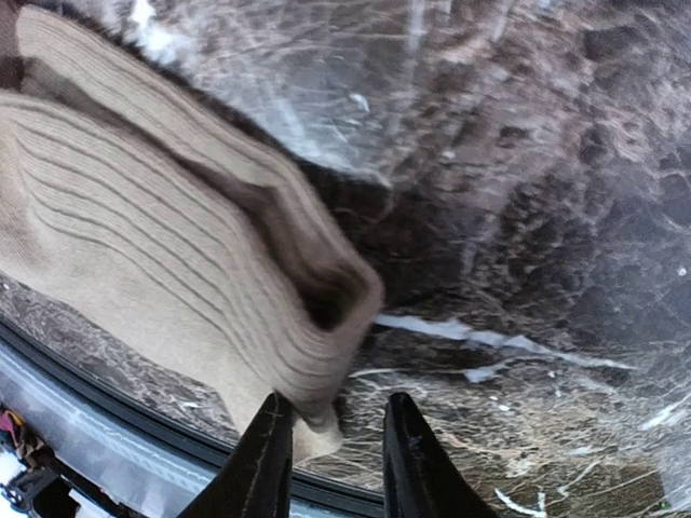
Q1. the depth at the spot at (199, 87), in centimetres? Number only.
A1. 6.9

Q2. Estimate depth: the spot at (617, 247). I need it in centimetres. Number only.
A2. 6.4

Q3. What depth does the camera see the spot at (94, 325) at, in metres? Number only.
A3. 0.137

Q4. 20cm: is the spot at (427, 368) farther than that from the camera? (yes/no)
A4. no

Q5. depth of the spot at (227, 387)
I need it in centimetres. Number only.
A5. 11.1

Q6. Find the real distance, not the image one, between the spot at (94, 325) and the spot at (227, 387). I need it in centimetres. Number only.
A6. 7.6

